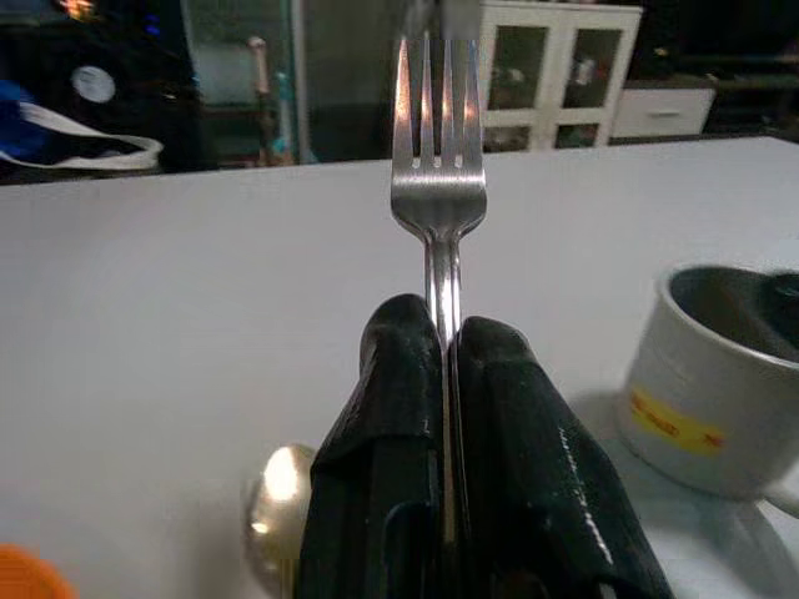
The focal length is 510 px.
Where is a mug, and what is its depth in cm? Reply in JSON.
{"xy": [717, 374], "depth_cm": 20.3}
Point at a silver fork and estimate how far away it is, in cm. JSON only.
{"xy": [440, 161], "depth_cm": 13.3}
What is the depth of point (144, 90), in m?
0.826
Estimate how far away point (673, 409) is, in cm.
22.3
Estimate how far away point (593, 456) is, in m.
0.062
